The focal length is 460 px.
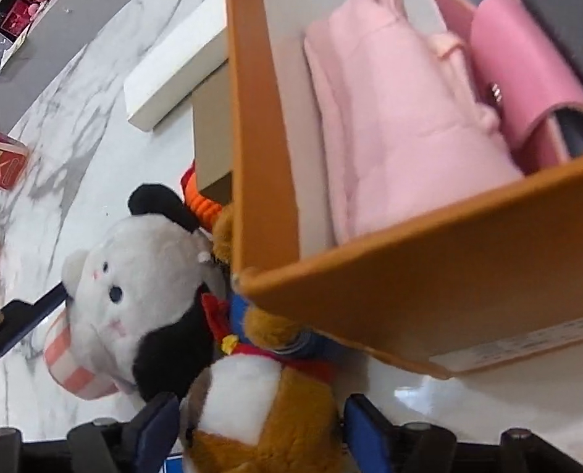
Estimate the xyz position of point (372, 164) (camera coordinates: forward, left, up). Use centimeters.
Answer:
(9.9, -1.8, 1.6)

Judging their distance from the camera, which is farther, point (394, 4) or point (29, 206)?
point (29, 206)

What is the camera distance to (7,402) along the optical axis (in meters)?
0.360

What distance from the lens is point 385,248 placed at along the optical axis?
2.41 inches

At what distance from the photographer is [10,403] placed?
0.355 meters

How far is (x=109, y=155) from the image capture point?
15.04 inches

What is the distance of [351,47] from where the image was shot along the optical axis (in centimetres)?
12.0

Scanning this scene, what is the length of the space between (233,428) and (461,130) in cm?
9.2

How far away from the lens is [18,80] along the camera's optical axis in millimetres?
1969

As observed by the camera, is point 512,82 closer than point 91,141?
Yes

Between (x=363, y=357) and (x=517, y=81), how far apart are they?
12.0 cm

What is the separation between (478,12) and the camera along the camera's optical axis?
111 millimetres

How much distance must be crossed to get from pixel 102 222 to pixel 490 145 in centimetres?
31.9

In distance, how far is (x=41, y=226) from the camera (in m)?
0.431

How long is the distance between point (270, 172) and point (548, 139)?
65mm

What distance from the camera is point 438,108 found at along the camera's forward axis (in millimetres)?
95

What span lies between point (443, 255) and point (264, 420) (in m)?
0.073

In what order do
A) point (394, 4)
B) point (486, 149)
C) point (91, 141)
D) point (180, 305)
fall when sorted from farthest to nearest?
point (91, 141) → point (180, 305) → point (394, 4) → point (486, 149)

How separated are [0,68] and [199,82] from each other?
2.237 meters

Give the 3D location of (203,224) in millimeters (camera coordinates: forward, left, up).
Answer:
(210, 40, 6)

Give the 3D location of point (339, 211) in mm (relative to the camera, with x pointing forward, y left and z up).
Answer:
(105, -11, 6)

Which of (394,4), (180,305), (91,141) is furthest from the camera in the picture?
(91,141)

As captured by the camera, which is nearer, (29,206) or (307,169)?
(307,169)
